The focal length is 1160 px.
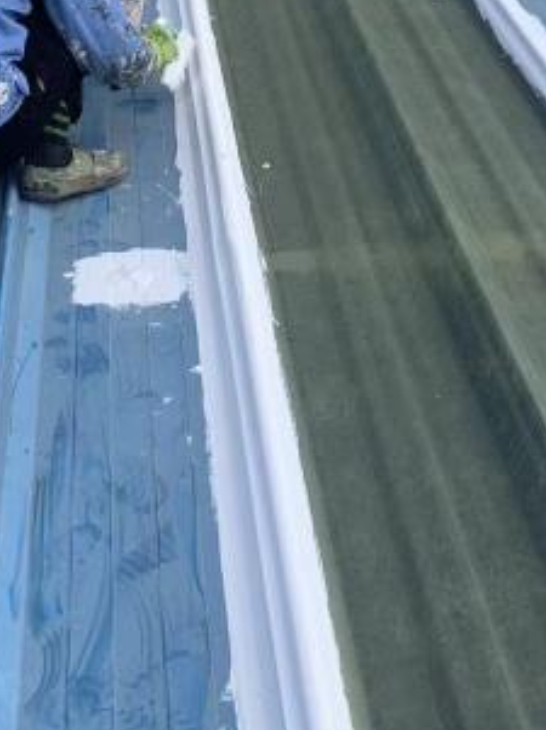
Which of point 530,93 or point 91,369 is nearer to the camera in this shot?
point 91,369

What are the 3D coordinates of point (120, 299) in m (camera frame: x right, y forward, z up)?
(-0.30, 2.35, 0.13)

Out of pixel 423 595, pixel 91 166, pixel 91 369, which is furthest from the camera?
pixel 91 166

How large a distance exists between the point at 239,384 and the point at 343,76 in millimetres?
1247

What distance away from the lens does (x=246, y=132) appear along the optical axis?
9.34 feet

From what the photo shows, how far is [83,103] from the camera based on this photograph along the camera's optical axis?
2.91m

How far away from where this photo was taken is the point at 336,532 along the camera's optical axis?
1.90 m

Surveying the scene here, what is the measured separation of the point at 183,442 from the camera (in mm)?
2050

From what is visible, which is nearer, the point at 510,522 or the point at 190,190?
the point at 510,522

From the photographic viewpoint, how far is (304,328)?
2283 mm

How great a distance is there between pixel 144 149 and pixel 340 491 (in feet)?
3.87

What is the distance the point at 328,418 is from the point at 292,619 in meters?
0.44

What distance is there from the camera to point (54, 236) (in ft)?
8.28

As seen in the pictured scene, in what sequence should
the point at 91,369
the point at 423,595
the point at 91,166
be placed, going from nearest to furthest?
1. the point at 423,595
2. the point at 91,369
3. the point at 91,166

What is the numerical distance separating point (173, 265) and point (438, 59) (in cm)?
112

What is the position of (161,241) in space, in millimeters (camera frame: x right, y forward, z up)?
(-240, 2508, 267)

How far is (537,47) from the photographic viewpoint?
3053 mm

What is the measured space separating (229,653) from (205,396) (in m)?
0.53

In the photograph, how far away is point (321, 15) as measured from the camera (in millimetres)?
3357

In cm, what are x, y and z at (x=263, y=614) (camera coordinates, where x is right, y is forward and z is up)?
(-1, 178, -36)

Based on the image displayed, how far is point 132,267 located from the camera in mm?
2430

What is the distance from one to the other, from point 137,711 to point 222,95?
1.73 meters

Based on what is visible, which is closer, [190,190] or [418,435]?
[418,435]
